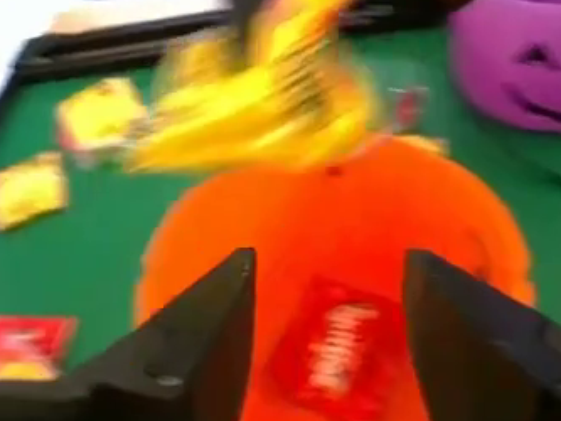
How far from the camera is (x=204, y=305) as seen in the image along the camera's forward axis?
0.08 metres

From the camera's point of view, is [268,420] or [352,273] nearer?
[268,420]

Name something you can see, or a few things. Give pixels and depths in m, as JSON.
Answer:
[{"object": "red packet", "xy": [334, 354], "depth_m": 0.355}]

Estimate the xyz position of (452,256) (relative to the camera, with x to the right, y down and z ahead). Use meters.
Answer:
(0.098, 0.026, 0.317)

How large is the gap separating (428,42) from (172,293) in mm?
395

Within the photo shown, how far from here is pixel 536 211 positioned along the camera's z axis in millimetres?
407

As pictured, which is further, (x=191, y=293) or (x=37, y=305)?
(x=37, y=305)

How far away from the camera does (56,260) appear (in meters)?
0.47

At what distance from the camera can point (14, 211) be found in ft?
1.67

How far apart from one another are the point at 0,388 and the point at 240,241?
294mm

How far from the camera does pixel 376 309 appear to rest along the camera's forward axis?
37.3cm

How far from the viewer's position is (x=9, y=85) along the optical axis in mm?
644

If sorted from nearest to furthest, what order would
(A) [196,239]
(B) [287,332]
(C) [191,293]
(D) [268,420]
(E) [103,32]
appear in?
(C) [191,293] → (A) [196,239] → (D) [268,420] → (B) [287,332] → (E) [103,32]

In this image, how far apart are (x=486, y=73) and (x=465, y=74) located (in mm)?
27

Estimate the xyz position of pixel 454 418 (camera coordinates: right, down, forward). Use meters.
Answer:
(0.026, 0.031, 0.084)

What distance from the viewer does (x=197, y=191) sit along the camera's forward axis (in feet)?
0.98

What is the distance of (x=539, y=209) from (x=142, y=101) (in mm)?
400

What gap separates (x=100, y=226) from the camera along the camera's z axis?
19.10 inches
